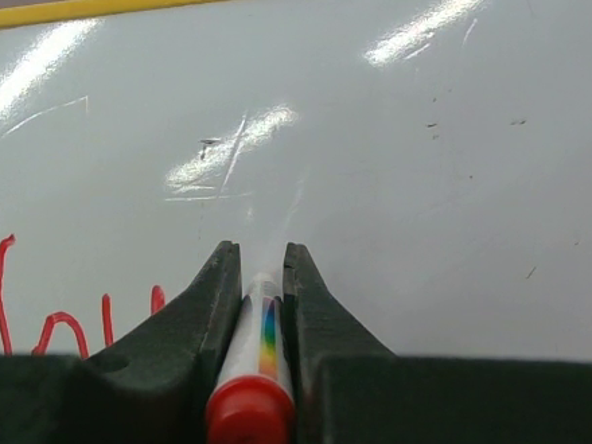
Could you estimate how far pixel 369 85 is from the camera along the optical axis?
0.568 ft

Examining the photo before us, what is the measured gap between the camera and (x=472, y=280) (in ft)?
0.602

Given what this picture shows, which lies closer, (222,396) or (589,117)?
(222,396)

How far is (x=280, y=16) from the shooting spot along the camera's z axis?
0.171 meters

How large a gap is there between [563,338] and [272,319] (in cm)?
12.0

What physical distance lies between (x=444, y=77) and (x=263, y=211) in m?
0.069

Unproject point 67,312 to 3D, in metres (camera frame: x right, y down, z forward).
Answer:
(-0.078, 0.031, 0.199)

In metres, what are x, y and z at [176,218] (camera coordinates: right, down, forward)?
(-0.038, -0.001, 0.187)

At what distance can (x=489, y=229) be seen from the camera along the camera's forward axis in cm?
18.0

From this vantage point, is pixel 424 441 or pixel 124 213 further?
pixel 124 213

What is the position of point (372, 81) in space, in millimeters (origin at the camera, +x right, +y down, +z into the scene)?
(23, -43, 173)

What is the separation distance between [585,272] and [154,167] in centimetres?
13.9

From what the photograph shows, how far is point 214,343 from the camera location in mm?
87

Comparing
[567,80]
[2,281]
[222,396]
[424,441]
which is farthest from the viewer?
[2,281]

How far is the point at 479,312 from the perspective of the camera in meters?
0.185

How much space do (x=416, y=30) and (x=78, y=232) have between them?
0.125 metres

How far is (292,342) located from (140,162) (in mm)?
110

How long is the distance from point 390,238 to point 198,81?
3.05 inches

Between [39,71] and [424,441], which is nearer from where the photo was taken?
[424,441]

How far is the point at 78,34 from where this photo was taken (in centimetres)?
17.6

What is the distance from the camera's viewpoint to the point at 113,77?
17.8 centimetres

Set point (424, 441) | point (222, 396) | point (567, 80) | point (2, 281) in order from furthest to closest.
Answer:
point (2, 281), point (567, 80), point (222, 396), point (424, 441)

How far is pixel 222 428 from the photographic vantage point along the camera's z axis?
7.0 centimetres
